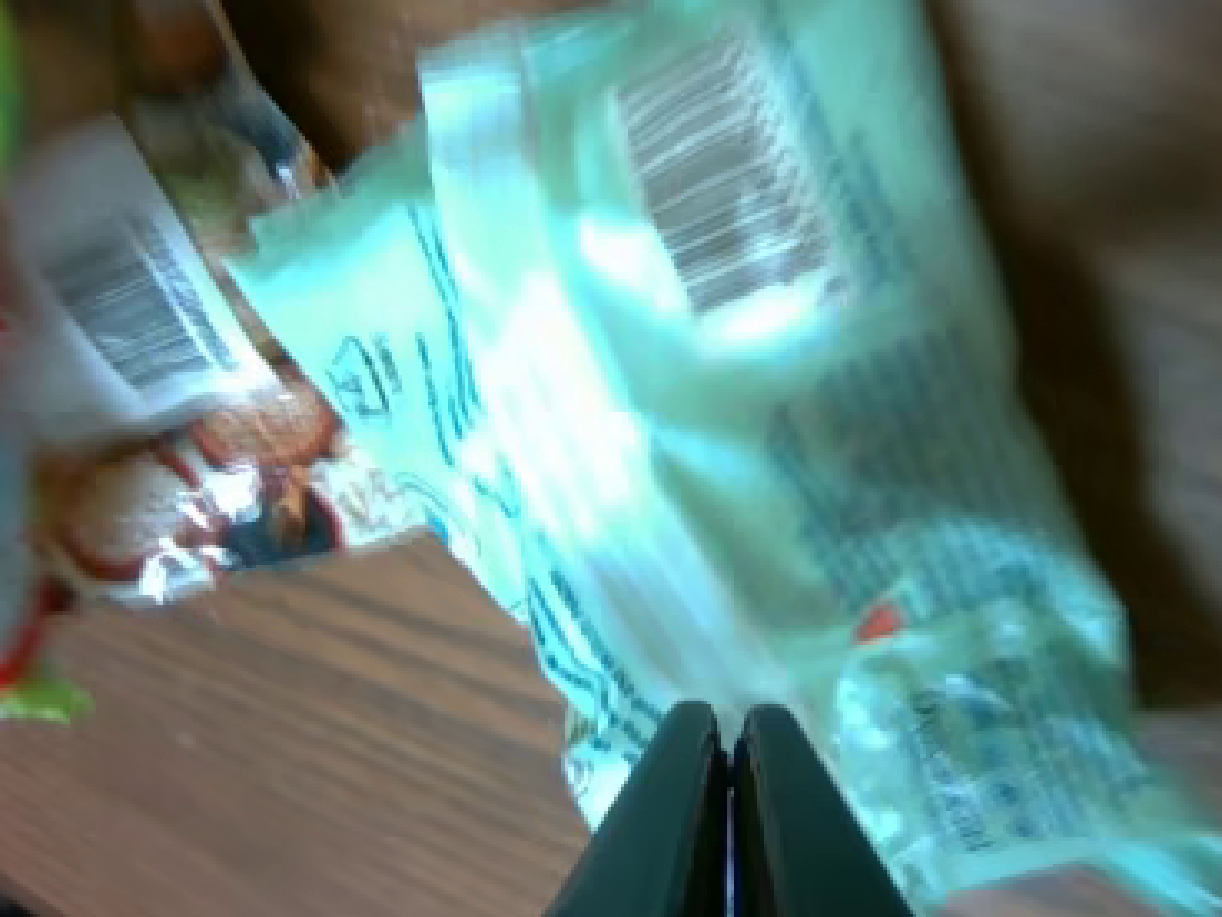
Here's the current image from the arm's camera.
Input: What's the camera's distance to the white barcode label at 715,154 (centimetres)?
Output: 9.5 cm.
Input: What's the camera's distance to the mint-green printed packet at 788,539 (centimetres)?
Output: 10.3 cm.
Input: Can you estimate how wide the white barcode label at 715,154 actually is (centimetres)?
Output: 1.5 cm.
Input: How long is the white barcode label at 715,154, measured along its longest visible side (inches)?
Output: 0.9 in.
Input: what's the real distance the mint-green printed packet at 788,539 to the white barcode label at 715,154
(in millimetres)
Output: 37 mm.
